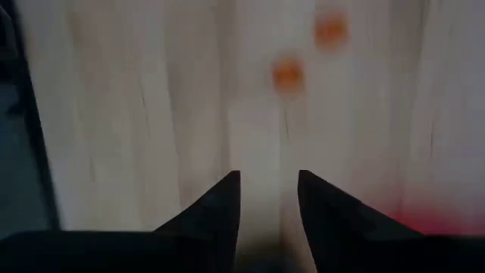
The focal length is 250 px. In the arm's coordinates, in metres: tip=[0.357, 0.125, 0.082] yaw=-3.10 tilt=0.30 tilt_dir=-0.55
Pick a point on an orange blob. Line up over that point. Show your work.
Orange blob: pixel (289, 78)
Spot straight below the gripper: (285, 140)
Error right in the image: about 0.002 m
Error up in the image: about 0.048 m
Image right, in the arm's axes = (cos(yaw), sin(yaw)) = (cos(-3.10), sin(-3.10)) = (-0.999, -0.042)
Image up, in the arm's axes = (-sin(yaw), cos(yaw)) = (0.042, -0.999)
Move = error right * image right + error up * image up = 0.002 * (-0.999, -0.042) + 0.048 * (0.042, -0.999) = (0.000, -0.048) m
Goal = tip + move = (0.357, 0.125) + (0.000, -0.048) = (0.357, 0.077) m
Length of the move = sqrt(0.000^2 + (-0.048)^2) = 0.048 m
Lined up before the move (within 0.02 m)? 0.048 >= 0.02, so no
